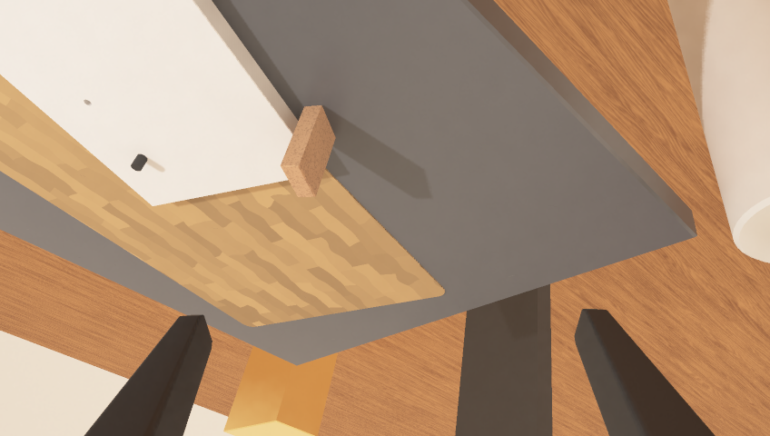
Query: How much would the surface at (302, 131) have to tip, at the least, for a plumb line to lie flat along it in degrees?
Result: 0
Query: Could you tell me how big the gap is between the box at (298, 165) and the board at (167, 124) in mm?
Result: 6
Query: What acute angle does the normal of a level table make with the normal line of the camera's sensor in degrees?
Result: 54
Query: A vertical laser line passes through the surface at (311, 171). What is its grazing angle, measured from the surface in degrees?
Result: 0
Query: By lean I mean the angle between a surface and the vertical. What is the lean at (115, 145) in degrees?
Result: 90
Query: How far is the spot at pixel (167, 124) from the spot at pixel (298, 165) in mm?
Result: 122
